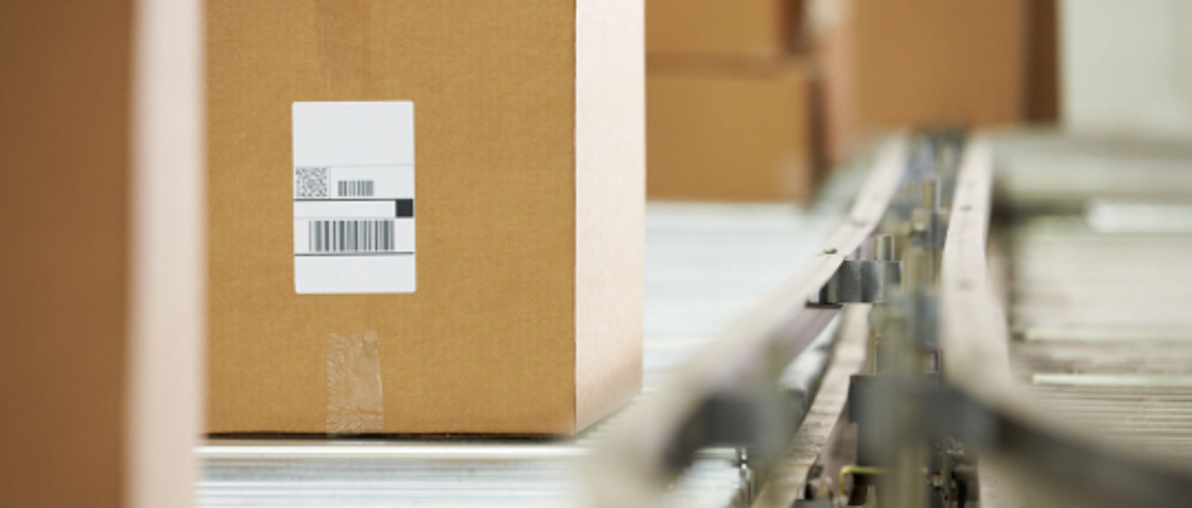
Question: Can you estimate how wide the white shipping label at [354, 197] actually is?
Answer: approximately 9 centimetres

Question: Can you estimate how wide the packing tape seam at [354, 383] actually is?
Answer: approximately 4 centimetres

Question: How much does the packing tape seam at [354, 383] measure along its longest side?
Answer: approximately 8 centimetres

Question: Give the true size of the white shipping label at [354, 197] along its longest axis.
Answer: approximately 15 centimetres

